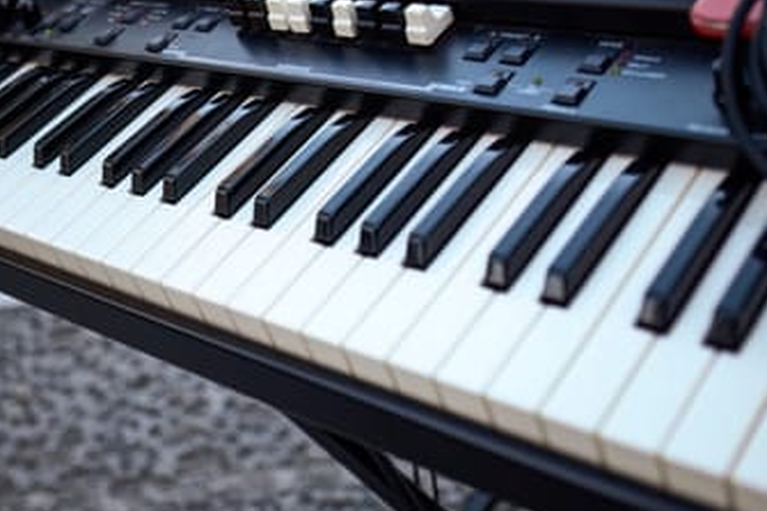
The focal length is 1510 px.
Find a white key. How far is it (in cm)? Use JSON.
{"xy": [742, 381], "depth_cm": 51.7}
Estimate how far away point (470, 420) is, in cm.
56.4
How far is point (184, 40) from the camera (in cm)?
75.6
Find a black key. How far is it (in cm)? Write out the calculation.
Location: (694, 253)
Endpoints: (646, 328), (747, 173)
Size in the image = sqrt((747 - 646)**2 + (328 - 173)**2) = 185 px
True size ~ 6.8 cm
Distance = focal length * true size / size in the image = 1510 * 6.8 / 185 = 55.5 cm
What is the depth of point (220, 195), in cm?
66.1
